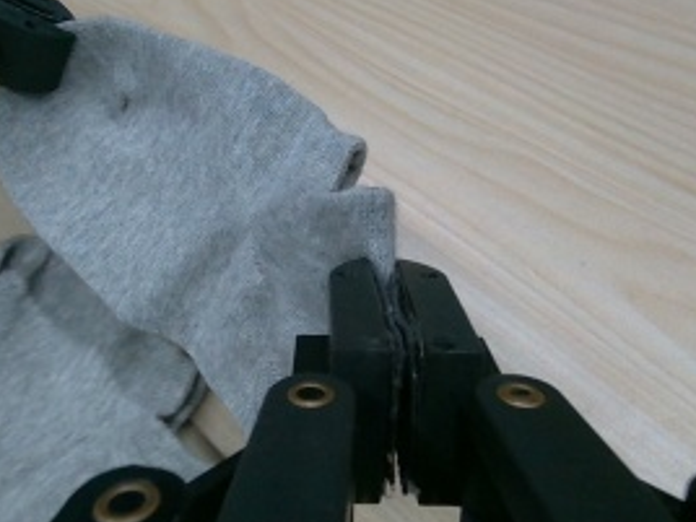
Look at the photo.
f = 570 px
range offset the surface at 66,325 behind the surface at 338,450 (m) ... 0.13
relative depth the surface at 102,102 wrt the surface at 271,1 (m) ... -0.11
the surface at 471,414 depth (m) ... 0.07
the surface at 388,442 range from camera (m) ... 0.08
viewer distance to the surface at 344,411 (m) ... 0.07
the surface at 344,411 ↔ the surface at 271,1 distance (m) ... 0.26
